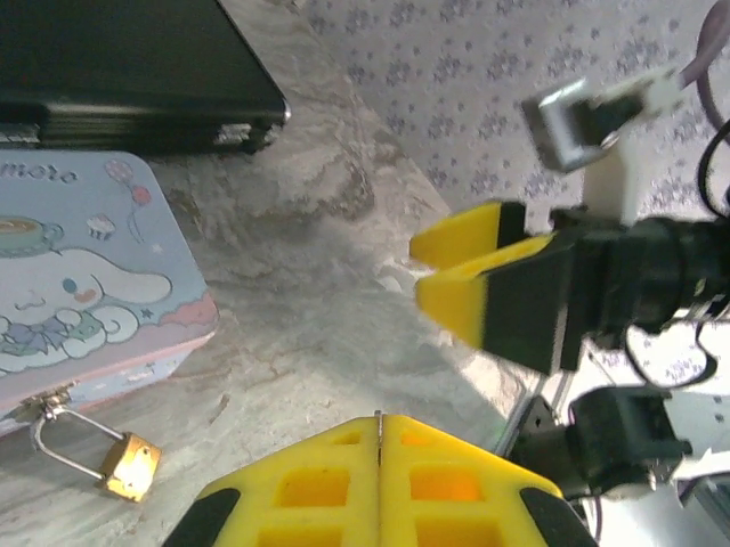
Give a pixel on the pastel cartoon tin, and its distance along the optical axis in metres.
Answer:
(79, 296), 0.216 metres

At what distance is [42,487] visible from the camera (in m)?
0.228

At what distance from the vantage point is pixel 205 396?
0.305m

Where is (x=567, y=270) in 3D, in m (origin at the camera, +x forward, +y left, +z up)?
(0.178, -0.079, 0.001)

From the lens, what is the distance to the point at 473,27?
0.662 metres

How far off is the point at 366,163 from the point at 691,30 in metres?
0.424

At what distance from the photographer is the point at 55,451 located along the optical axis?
9.39 inches

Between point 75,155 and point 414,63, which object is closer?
point 75,155

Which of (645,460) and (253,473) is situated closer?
(253,473)

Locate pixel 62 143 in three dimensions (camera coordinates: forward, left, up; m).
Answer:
(0.300, 0.209, 0.089)

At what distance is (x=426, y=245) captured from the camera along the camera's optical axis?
0.291 metres

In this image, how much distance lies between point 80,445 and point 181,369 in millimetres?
73

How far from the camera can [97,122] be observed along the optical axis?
30.5cm

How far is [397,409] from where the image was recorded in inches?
15.95

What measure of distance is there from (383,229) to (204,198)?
0.218 metres

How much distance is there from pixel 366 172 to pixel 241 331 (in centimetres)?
30.7

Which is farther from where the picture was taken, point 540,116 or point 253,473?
point 540,116

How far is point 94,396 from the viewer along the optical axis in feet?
0.801
